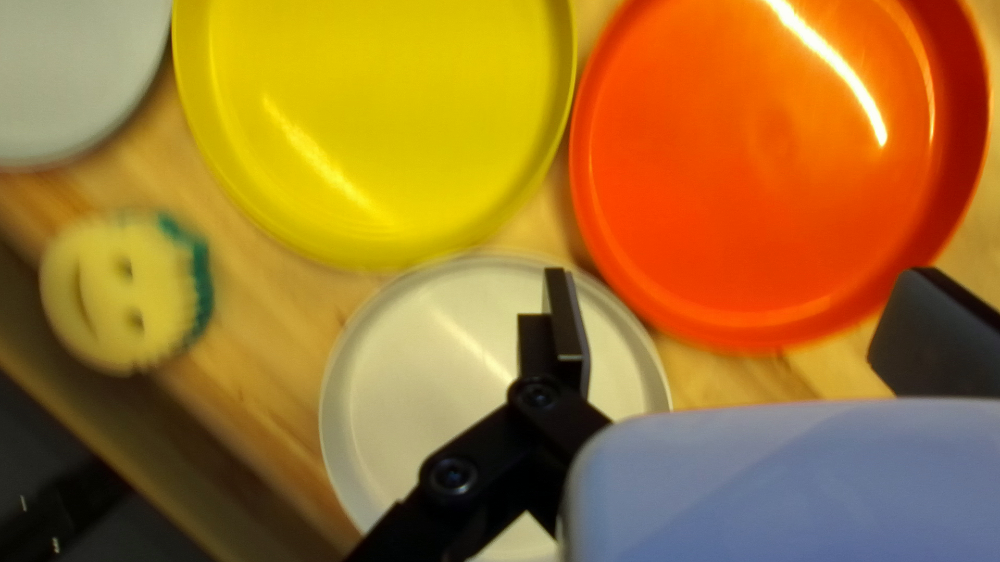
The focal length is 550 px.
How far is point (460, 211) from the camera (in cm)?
37.8
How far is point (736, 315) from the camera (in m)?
0.386
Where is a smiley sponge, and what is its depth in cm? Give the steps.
Position in the image: (123, 273)
Edge pixels: (113, 216), (144, 369)
Size in the image = √((144 - 113)² + (369 - 216)²) = 156 px
True size ≈ 10.4 cm
Depth = focal length · true size / size in the image = 550 · 10.4 / 156 = 36.7 cm
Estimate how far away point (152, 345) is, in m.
0.373
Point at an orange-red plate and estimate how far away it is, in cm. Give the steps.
Position in the image: (783, 116)
Edge pixels: (571, 175), (978, 175)
Size in the image = 978 - 571 = 407 px
True size ≈ 24.8 cm
Depth = focal length · true size / size in the image = 550 · 24.8 / 407 = 33.5 cm
